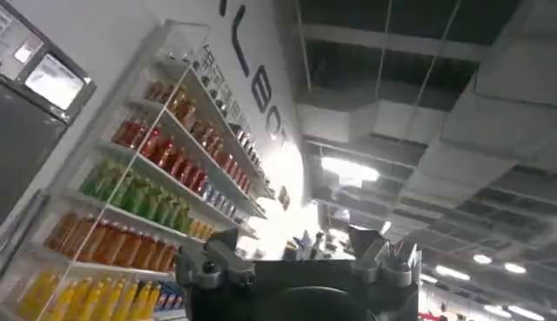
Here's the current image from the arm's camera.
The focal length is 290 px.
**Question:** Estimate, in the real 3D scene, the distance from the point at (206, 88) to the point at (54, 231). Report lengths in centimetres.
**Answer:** 126.9 cm

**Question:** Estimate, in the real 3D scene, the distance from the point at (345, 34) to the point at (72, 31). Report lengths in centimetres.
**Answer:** 330.2 cm

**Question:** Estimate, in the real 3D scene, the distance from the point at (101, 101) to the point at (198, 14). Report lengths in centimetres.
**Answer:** 115.3 cm

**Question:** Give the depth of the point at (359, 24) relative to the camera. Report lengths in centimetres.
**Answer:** 374.5 cm

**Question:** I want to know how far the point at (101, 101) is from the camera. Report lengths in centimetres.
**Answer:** 175.5 cm

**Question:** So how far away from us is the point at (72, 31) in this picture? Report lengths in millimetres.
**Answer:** 1500 mm

